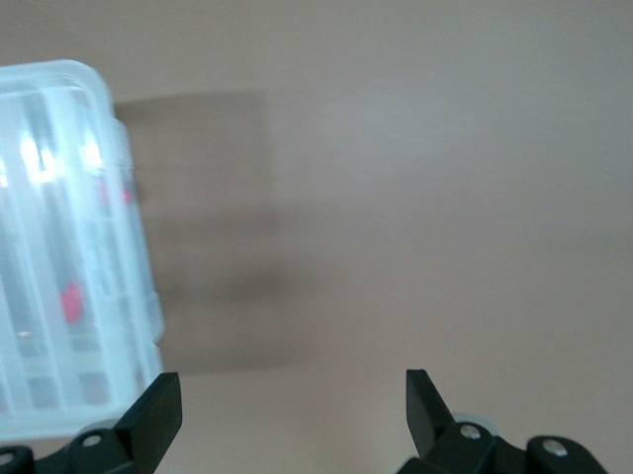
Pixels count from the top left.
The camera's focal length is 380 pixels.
Query: Give the depth of the surface at [514, 60] relative to the camera.
Result: Roughly 0.502 m from the viewpoint.
Query: From where this photo was taken, how far away is the surface at [547, 122]?
Result: 0.516 m from the camera.
Query: Camera-to-surface at [457, 180] range?
Result: 0.535 m, roughly.
Query: Order the surface at [141, 145] and the surface at [427, 446] by distance to the camera: which is closest?
Result: The closer one is the surface at [427, 446].
Query: How far is the surface at [529, 195] from me, looking through this camera?
Result: Roughly 0.535 m from the viewpoint.
Query: Tell me how far it is between the surface at [529, 195] and the surface at [141, 145].
Result: It comes to 0.548 m.
Query: Give me the depth of the surface at [302, 279].
Result: 0.569 m from the camera.
